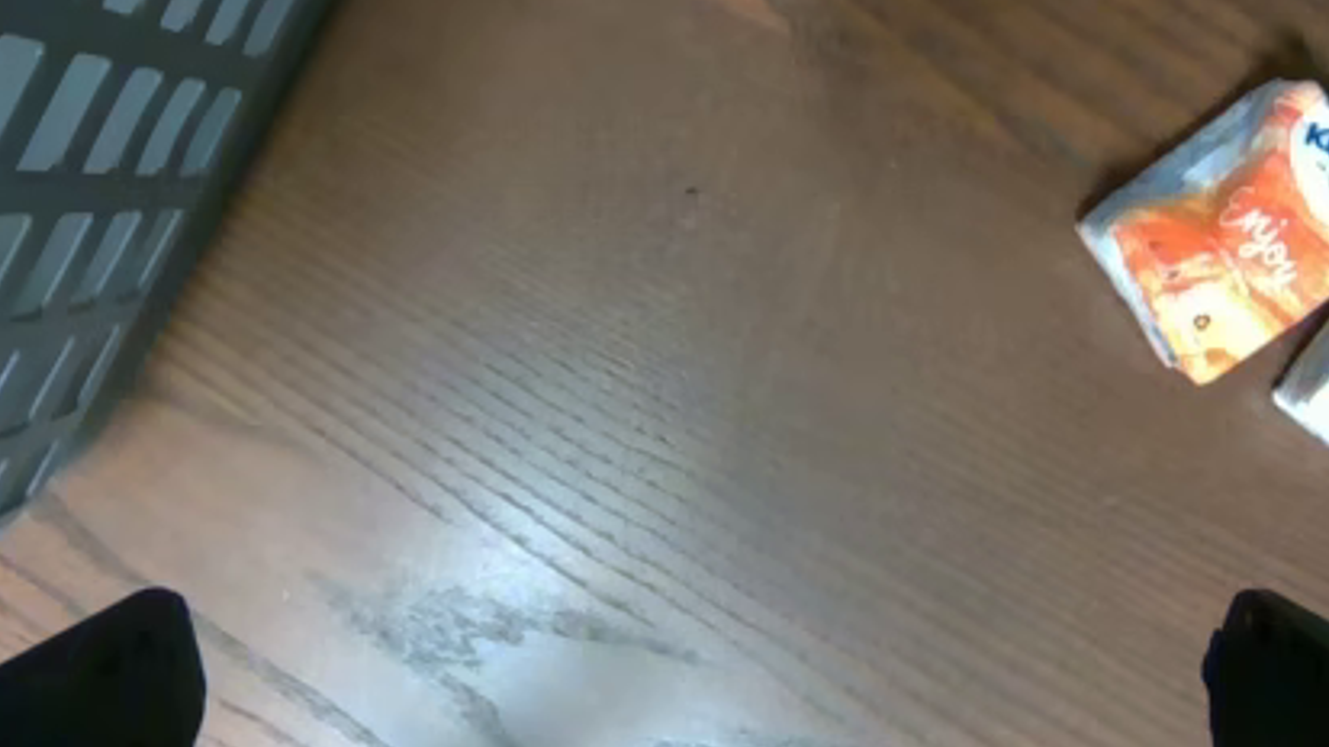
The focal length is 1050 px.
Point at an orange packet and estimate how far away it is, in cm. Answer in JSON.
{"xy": [1259, 217], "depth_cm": 27.2}
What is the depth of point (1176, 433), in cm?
30.8
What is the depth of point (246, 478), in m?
0.326
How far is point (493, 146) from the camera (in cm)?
31.8
